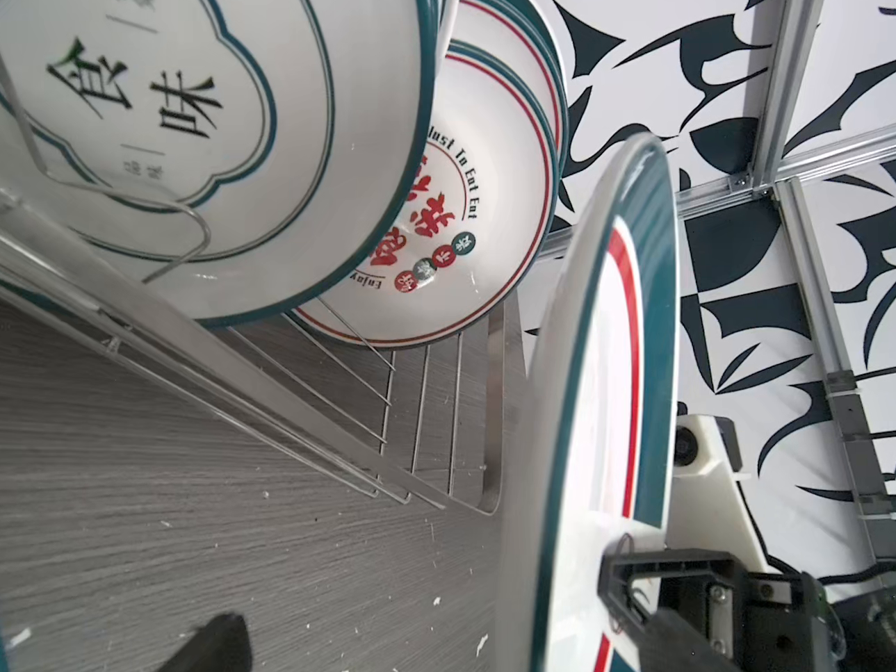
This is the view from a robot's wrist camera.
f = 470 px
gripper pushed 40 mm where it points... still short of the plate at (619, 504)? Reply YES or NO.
YES
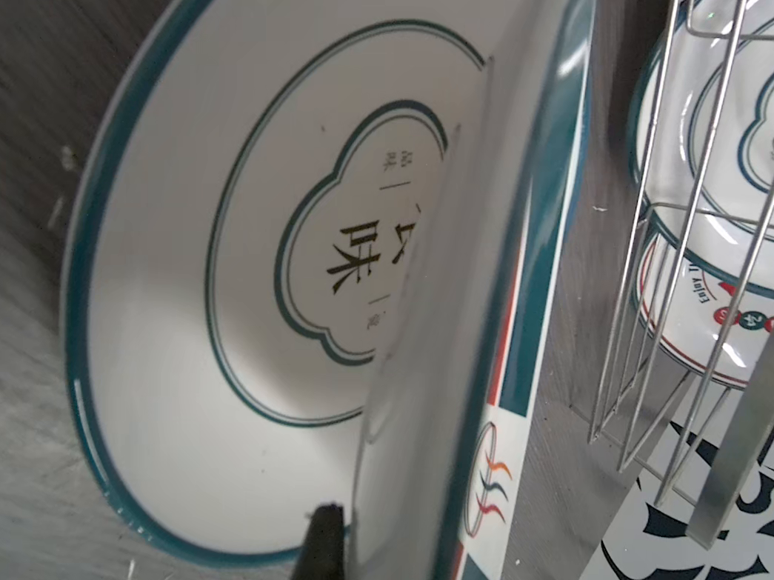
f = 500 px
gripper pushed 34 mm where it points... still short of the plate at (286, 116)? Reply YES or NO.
YES
